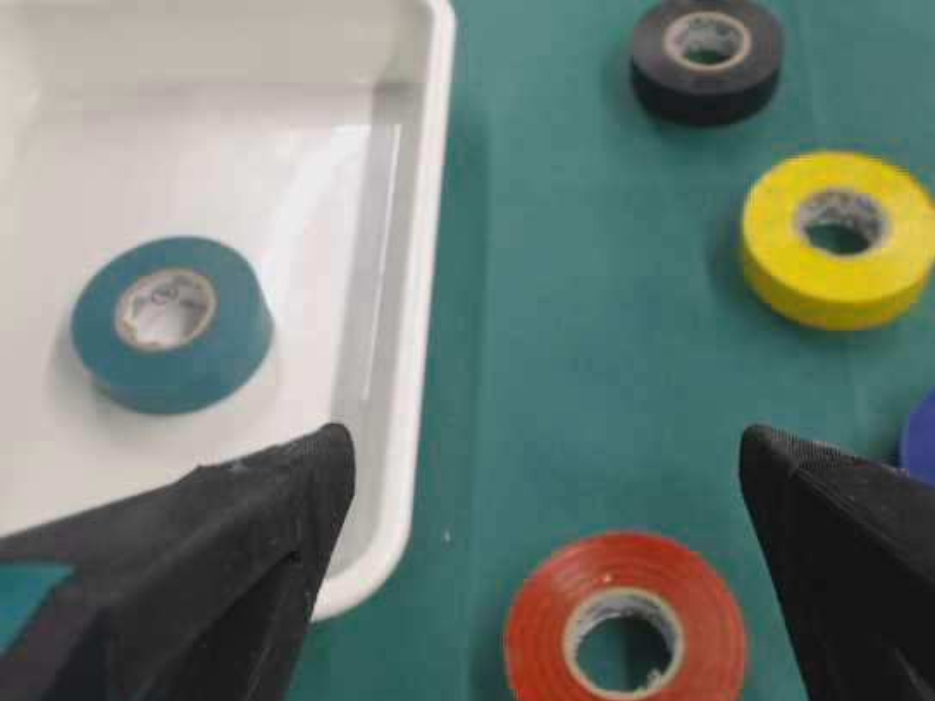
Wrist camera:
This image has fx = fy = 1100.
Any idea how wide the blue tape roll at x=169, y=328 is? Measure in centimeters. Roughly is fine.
Close to 7 centimeters.
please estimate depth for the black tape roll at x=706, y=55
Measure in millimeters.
About 495 millimeters.
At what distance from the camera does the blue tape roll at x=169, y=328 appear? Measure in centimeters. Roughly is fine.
Around 43 centimeters.
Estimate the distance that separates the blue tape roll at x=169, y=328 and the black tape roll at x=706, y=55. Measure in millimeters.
Estimated: 264 millimeters.
